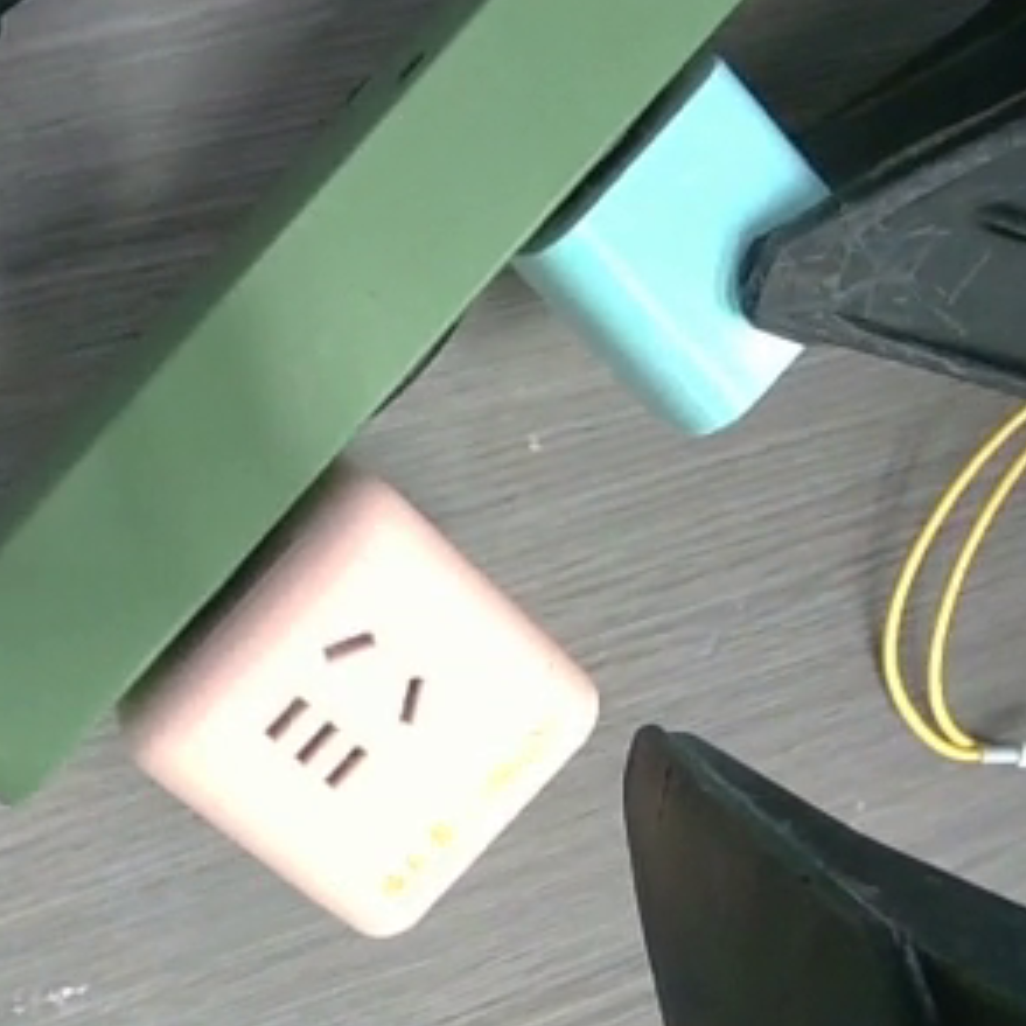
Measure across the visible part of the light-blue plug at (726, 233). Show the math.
Actual size ≈ 4.2 cm
Endpoints: (605, 355), (801, 159)
Size in pixels = √((801 - 605)² + (355 - 159)²) = 277 px
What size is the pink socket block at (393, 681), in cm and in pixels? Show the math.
Actual size ≈ 5.4 cm
Endpoints: (245, 846), (486, 578)
Size in pixels = √((486 - 245)² + (846 - 578)²) = 360 px
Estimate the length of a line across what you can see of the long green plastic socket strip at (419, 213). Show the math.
Actual size ≈ 3.1 cm
Endpoints: (328, 133), (493, 279)
Size in pixels = √((493 - 328)² + (279 - 133)²) = 220 px
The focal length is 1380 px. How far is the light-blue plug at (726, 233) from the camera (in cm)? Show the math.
Depth = focal length × actual size / size in pixels = 1380 × 4.2 / 277 = 20.9 cm
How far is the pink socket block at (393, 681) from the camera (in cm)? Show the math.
Depth = focal length × actual size / size in pixels = 1380 × 5.4 / 360 = 20.7 cm
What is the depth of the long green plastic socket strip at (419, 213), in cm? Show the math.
Depth = focal length × actual size / size in pixels = 1380 × 3.1 / 220 = 19.4 cm
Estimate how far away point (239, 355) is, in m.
0.186
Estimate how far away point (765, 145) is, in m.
0.207
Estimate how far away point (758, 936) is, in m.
0.105
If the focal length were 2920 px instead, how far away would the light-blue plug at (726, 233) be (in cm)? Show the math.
Depth = focal length × actual size / size in pixels = 2920 × 4.2 / 277 = 44.3 cm
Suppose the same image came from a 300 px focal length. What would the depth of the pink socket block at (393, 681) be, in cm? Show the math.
Depth = focal length × actual size / size in pixels = 300 × 5.4 / 360 = 4.5 cm
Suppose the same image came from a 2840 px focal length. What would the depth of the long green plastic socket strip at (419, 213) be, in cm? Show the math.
Depth = focal length × actual size / size in pixels = 2840 × 3.1 / 220 = 40.0 cm
